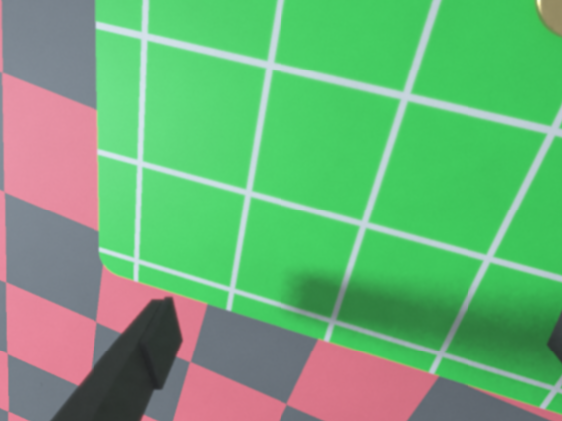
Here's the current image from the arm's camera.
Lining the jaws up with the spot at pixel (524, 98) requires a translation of 3.6 cm to the right and 6.0 cm up.
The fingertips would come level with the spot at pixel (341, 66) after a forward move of 2.3 cm.
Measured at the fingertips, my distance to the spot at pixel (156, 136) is 8.4 cm.
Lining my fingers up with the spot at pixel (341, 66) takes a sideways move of 0.9 cm to the left.
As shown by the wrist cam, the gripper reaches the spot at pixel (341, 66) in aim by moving up.
